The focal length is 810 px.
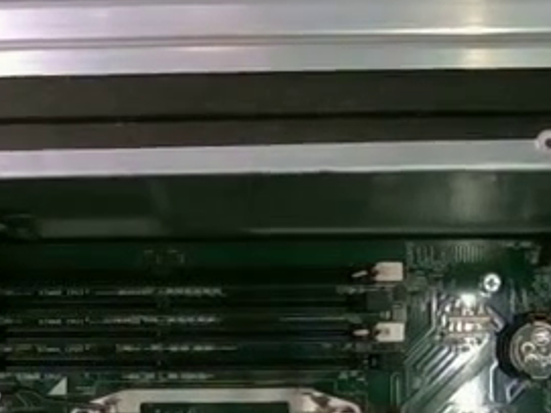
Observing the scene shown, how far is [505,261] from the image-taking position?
30.3 centimetres

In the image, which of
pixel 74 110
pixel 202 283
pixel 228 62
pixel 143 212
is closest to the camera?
pixel 74 110

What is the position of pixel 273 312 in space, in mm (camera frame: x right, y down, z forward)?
(-1, 38, 288)

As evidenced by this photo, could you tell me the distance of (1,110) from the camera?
14.1cm

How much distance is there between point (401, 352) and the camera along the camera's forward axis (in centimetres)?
29.1

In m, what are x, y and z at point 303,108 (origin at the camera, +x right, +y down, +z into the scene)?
(0.005, -0.017, 0.147)

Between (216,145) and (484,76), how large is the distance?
0.160ft

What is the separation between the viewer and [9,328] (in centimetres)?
27.7

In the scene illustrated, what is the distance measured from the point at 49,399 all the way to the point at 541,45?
238 mm

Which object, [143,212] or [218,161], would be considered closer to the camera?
[218,161]

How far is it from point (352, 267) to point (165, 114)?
0.525 ft

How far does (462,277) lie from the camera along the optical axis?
0.984 feet

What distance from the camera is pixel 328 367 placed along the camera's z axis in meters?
0.287

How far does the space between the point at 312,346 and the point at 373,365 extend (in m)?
0.022

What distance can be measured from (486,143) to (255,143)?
0.041 m

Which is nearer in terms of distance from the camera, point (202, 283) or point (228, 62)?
point (202, 283)

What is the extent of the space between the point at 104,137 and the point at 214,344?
15.4cm

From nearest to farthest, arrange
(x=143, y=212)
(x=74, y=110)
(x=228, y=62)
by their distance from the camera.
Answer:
(x=74, y=110)
(x=143, y=212)
(x=228, y=62)

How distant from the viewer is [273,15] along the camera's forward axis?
13.31 inches

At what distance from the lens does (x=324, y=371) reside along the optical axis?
28.7 centimetres

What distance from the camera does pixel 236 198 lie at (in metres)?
0.245

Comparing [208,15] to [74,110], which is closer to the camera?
[74,110]

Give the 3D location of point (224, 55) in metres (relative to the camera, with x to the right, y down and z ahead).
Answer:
(-0.021, -0.060, 0.333)
